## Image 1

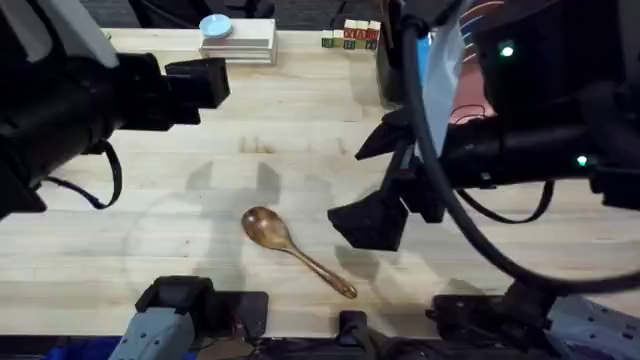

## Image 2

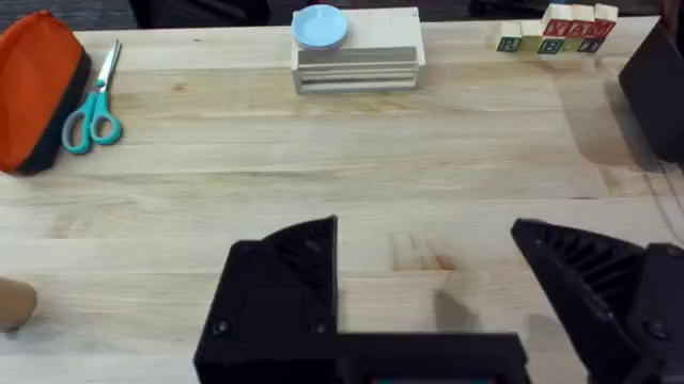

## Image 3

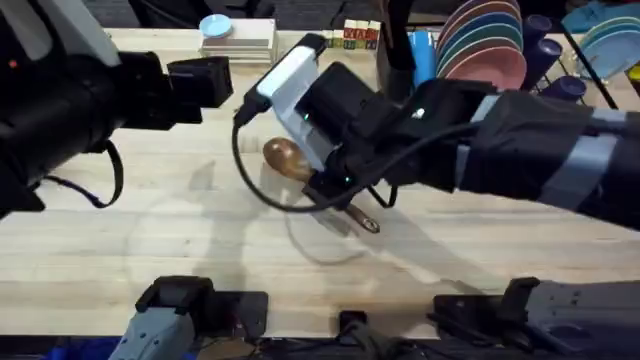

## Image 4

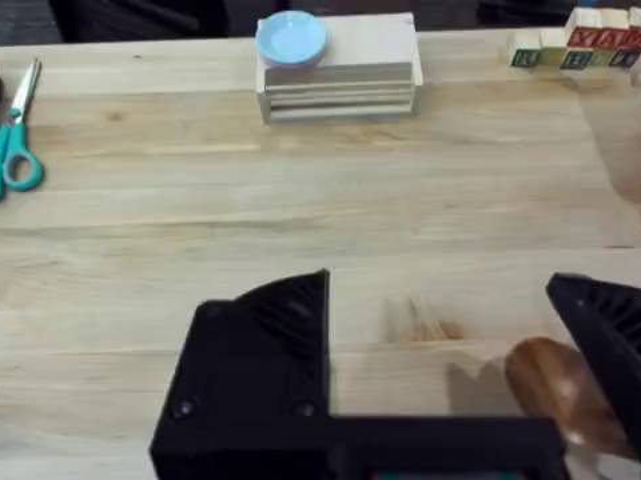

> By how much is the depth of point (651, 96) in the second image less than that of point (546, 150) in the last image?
80mm
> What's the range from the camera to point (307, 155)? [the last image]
561mm
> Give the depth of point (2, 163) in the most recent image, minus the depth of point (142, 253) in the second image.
74mm
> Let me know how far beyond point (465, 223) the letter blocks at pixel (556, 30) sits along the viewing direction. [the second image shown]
75mm
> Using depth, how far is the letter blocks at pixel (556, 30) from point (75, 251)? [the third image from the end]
719mm
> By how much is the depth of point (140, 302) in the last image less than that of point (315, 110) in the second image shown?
75mm
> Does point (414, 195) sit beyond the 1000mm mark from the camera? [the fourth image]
nope
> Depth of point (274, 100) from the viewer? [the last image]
562mm
